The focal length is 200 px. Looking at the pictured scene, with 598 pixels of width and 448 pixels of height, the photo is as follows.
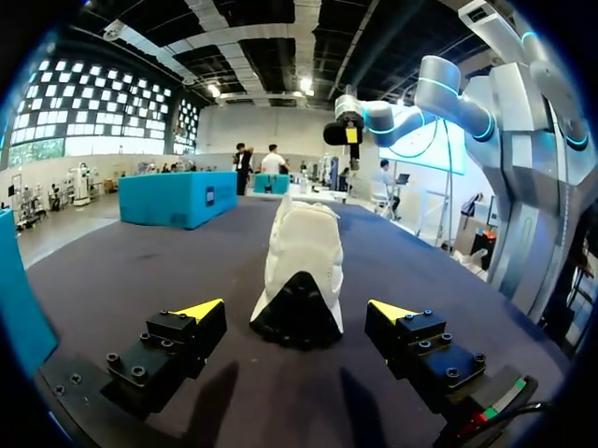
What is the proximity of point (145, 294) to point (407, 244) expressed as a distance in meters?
0.571

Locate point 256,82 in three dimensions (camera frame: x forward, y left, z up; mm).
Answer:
(4692, 1235, 4409)

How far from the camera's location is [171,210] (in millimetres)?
425

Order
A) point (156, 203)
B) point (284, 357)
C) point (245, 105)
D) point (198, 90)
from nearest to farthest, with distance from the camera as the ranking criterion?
point (284, 357)
point (156, 203)
point (198, 90)
point (245, 105)

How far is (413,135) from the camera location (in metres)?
1.651

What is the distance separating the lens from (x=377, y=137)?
615 millimetres

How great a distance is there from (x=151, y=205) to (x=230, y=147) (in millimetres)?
7096

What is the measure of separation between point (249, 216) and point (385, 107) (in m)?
0.583

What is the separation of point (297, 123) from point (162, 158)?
4887 millimetres

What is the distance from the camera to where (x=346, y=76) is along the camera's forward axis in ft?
14.164

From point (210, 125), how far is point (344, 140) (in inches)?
299.88

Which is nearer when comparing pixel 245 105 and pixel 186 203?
pixel 186 203

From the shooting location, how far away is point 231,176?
685 mm

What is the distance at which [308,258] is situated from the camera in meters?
0.143

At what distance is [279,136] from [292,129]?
55.7 cm

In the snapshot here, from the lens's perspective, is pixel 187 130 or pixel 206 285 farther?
pixel 187 130

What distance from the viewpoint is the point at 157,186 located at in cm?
40.7

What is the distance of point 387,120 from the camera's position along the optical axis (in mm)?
544

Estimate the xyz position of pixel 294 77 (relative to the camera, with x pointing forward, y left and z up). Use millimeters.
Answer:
(4744, 80, 4630)

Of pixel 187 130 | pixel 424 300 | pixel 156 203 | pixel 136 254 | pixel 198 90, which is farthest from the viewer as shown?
pixel 187 130

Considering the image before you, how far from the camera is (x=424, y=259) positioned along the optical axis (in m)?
0.370

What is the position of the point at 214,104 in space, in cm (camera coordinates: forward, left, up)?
(605.8, 320.8, 481.7)

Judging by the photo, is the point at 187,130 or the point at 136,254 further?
the point at 187,130
